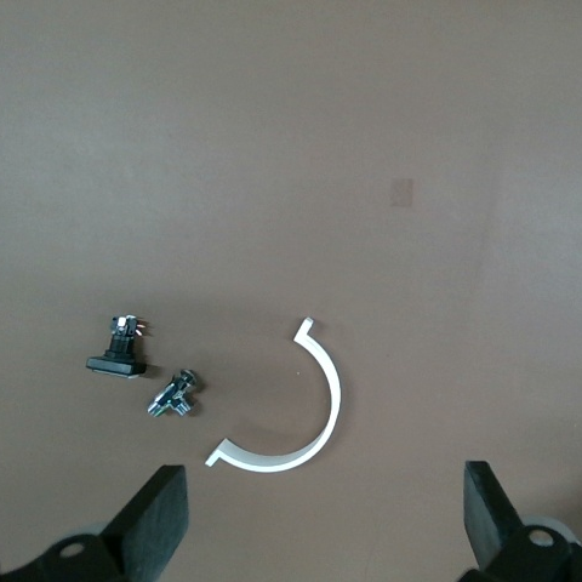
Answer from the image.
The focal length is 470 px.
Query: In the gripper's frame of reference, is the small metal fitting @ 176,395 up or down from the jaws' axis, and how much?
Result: Down by 2.9 in
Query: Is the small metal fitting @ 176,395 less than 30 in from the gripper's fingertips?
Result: Yes
